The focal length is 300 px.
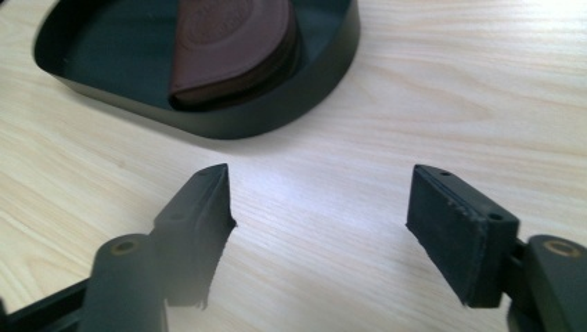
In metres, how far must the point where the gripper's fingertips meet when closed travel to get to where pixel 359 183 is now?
0.044

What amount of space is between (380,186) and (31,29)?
0.439 m

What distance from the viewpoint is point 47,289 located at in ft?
0.590

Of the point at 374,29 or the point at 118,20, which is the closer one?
the point at 374,29

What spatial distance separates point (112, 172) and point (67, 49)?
17.7 centimetres

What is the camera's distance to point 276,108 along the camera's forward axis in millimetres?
162

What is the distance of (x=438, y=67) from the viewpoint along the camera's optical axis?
0.164m

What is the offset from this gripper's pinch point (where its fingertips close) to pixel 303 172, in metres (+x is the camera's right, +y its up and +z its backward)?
(-0.003, 0.003, -0.049)

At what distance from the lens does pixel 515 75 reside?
14.8 cm

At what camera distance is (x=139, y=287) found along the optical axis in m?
0.053

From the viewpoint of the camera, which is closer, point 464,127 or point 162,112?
point 464,127

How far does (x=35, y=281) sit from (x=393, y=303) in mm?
211

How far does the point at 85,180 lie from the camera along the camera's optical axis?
0.690 feet

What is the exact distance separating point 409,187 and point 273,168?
0.234 ft

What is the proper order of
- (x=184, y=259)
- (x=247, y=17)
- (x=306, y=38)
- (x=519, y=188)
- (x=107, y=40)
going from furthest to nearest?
(x=107, y=40) > (x=306, y=38) > (x=247, y=17) > (x=519, y=188) > (x=184, y=259)

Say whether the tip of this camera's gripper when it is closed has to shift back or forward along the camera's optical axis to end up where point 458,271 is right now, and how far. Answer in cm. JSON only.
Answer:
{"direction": "back", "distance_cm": 3.7}

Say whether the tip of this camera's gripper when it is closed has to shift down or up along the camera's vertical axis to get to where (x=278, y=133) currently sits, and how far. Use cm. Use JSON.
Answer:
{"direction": "up", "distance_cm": 2.5}

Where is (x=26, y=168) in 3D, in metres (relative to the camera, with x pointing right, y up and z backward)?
(-0.212, -0.002, -0.238)

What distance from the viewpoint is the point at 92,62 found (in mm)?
278

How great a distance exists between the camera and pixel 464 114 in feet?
0.486

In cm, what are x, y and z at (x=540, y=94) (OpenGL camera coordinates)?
(11.7, 3.3, -14.1)

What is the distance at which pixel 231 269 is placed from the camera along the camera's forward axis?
0.491 feet

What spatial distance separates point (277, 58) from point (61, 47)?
255 millimetres

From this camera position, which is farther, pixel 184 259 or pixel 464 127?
pixel 464 127

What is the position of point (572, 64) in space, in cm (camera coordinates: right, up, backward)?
(13.2, 4.8, -14.2)

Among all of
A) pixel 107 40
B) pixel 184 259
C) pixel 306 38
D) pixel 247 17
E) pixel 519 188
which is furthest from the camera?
pixel 107 40

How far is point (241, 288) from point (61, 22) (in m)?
0.316
